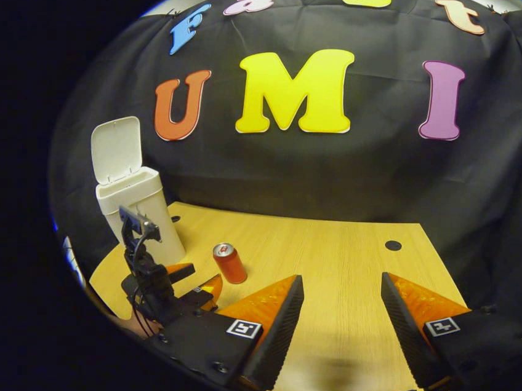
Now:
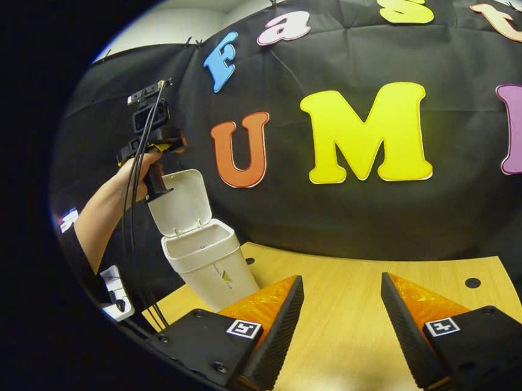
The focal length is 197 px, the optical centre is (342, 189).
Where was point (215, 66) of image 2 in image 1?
[179, 32]
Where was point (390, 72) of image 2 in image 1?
[328, 42]
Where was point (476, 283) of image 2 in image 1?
[397, 246]
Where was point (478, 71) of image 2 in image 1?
[413, 49]
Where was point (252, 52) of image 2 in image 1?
[215, 21]
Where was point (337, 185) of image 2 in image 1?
[260, 135]
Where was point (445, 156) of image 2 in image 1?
[364, 114]
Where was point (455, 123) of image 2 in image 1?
[377, 87]
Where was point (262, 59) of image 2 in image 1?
[221, 26]
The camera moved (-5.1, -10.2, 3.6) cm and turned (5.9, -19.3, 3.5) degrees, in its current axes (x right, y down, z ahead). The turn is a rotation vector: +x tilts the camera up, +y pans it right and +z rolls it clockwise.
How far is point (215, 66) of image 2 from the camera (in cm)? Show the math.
In image 1: (179, 32)
Lens distortion: too large to triangulate
Depth by eye ~ 62.3 cm
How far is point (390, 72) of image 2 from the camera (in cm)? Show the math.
In image 1: (328, 42)
Lens distortion: too large to triangulate
Depth by eye ~ 46.0 cm
